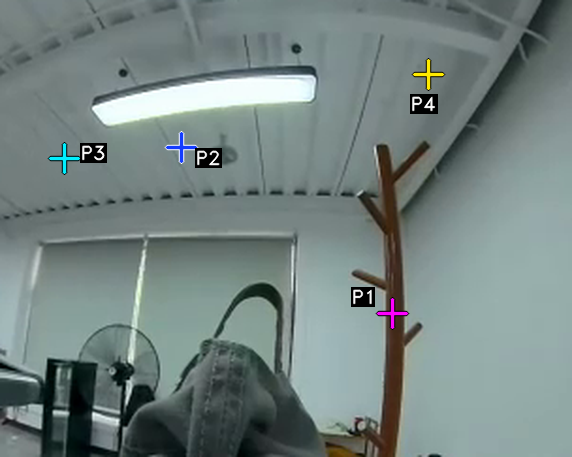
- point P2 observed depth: 234 centimeters.
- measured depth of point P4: 175 centimeters.
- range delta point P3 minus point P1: 176 centimeters.
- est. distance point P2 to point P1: 229 centimeters.
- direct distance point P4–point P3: 298 centimeters.
